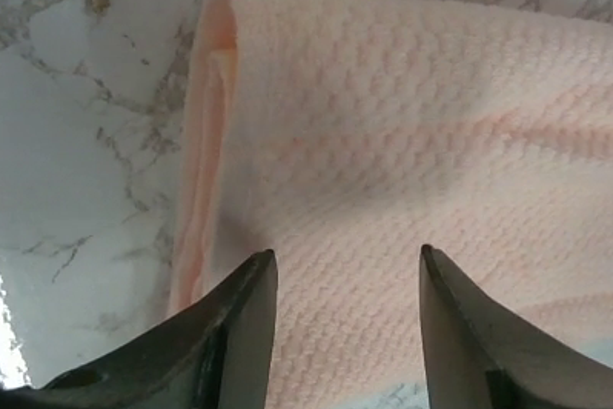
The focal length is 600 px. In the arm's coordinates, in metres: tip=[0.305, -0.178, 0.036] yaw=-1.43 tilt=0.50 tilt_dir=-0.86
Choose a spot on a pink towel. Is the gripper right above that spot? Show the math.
Pink towel: at (583, 162)
Spot straight below the gripper: (328, 239)
Gap right in the image ≈ 0.077 m
Gap up in the image ≈ 0.007 m
Image right, in the arm's axes = (cos(yaw), sin(yaw)) = (cos(-1.43), sin(-1.43)) = (0.140, -0.990)
Image up, in the arm's axes = (-sin(yaw), cos(yaw)) = (0.990, 0.140)
Move = gap right × image right + gap up × image up = 0.077 × (0.140, -0.990) + 0.007 × (0.990, 0.140) = (0.018, -0.075) m
New position = tip + move = (0.305, -0.178) + (0.018, -0.075) = (0.323, -0.253) m
Length of the move = √(0.018² + (-0.075)²) = 0.077 m
Lined up (within 0.02 m)? 0.077 ≥ 0.02, so no
